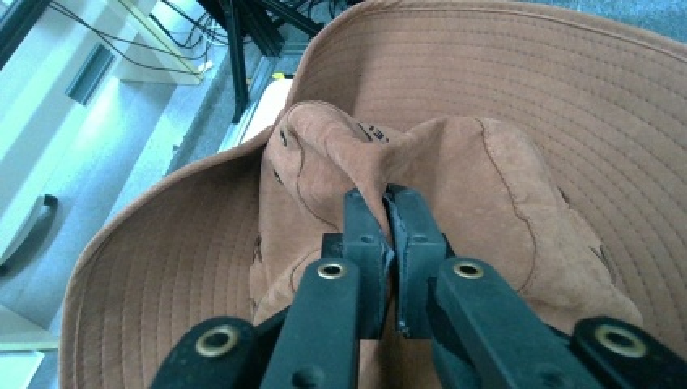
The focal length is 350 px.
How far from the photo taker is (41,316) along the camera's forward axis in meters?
1.345

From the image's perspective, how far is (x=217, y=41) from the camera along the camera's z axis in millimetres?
1584

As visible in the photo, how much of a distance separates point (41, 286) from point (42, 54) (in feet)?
3.013

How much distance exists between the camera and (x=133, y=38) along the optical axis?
126.7cm

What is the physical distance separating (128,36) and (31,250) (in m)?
1.018

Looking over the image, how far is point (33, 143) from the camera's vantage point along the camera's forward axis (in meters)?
1.091

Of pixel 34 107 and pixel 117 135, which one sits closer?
pixel 34 107

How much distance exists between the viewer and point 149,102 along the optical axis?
5.356ft

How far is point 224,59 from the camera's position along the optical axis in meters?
1.571

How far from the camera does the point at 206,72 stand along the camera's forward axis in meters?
1.575

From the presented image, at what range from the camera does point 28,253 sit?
1.494m

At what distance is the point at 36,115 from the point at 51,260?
679mm

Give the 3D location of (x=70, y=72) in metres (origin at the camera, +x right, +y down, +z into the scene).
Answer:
(-0.885, -0.397, 1.129)

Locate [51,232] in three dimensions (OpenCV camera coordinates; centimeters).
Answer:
(-126.2, 16.3, 150.3)

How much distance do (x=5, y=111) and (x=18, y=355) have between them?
0.785 m

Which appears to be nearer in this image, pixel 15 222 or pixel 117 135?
pixel 15 222

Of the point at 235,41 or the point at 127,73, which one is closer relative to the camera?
the point at 235,41

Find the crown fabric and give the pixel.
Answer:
(368, 167)
